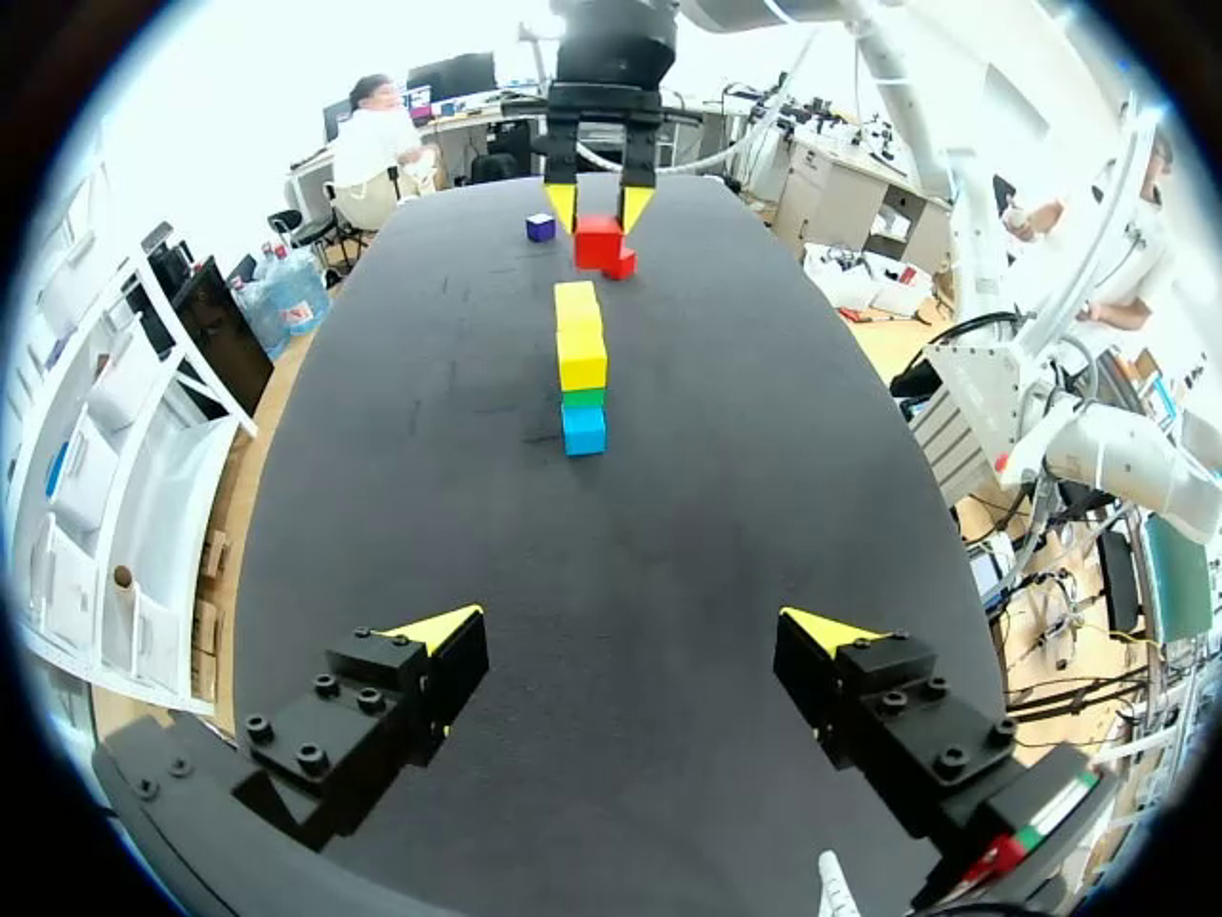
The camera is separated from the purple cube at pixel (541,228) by 18.8 inches.
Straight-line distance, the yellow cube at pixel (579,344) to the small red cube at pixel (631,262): 9.9 inches.
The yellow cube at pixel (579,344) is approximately 1.2 inches in width.
